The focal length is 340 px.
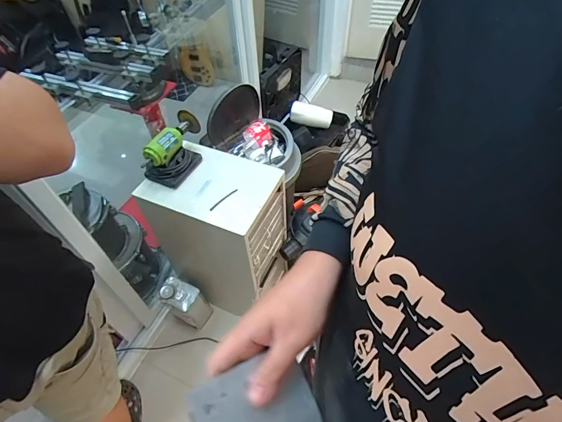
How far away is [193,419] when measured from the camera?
28.8 centimetres

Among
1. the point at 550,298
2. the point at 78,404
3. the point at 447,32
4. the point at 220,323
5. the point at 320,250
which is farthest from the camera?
the point at 220,323

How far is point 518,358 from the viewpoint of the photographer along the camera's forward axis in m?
0.18

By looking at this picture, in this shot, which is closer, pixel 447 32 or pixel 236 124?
pixel 447 32

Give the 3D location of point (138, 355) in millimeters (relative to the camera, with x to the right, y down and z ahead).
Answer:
(-579, 587, 1380)

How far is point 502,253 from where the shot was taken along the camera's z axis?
18.3cm

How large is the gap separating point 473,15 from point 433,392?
0.773ft

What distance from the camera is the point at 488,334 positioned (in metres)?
0.19

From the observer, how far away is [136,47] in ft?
4.34

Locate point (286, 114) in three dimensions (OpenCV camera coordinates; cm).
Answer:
(3.0, -55.4, 193.6)

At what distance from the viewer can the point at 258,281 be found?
1235mm

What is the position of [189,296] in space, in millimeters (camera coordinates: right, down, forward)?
(-361, 337, 1336)

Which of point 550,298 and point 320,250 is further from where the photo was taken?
point 320,250

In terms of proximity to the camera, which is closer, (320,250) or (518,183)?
(518,183)

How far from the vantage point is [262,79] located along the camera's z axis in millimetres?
1593

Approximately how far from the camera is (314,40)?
2498mm

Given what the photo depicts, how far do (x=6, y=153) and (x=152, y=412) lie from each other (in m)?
1.21

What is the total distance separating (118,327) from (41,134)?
43.00 inches

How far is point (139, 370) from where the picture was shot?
1.36m

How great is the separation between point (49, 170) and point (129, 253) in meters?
1.06

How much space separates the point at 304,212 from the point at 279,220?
200mm

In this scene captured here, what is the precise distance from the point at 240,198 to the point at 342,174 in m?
0.65

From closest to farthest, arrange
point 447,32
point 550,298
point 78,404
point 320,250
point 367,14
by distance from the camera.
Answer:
point 550,298
point 447,32
point 320,250
point 78,404
point 367,14
